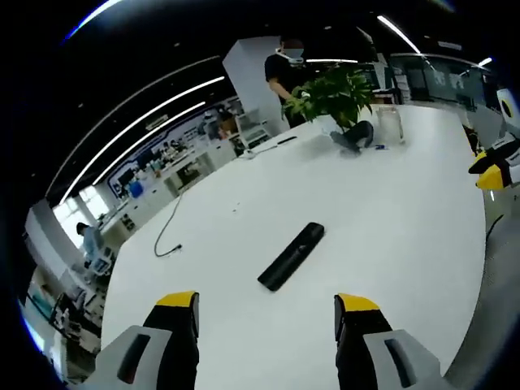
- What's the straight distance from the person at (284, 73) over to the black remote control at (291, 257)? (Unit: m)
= 1.430
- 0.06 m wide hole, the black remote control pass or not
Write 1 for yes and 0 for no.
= 1
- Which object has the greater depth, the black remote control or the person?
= person
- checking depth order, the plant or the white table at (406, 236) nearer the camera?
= white table
